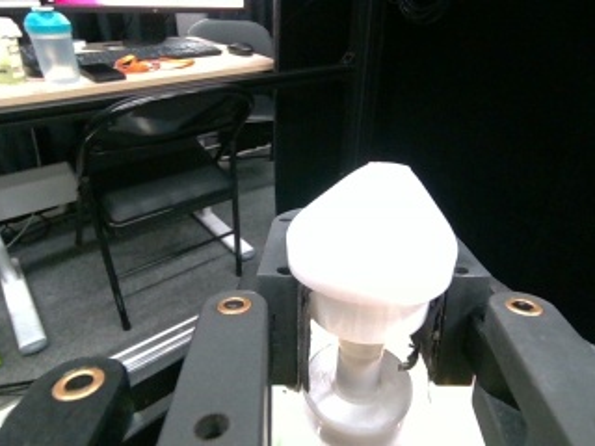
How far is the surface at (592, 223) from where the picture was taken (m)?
0.976
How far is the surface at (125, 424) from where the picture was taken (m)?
0.060
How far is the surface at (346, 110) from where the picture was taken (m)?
1.337
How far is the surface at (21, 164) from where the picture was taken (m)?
1.596
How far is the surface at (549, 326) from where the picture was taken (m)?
0.065
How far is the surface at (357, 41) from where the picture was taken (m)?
1.208
